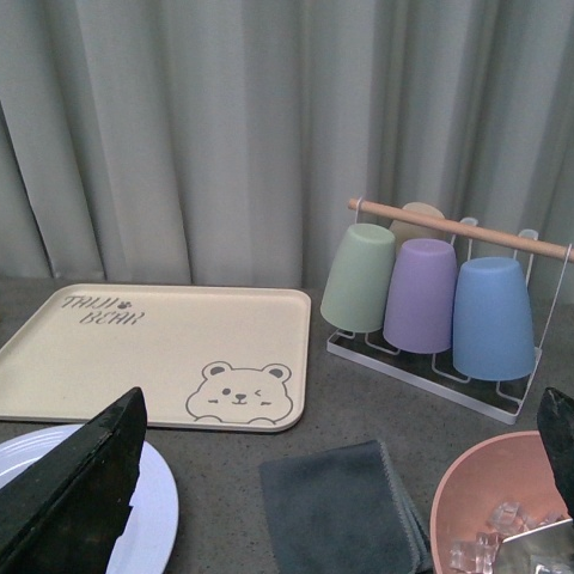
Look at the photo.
I need to know whether the pink bowl at (484, 502) is less than 0.5 meters from the hand's fingertips.
Yes.
L/R offset to the cup rack at (464, 227) from the tips? Reply in plain English.
The lateral offset of the cup rack at (464, 227) from the gripper fingertips is 0.172 meters to the right.
How much farther forward along the tool axis is the cup rack at (464, 227) than the fingertips? Reply in plain English.
The axial distance from the jaws to the cup rack at (464, 227) is 0.397 meters.
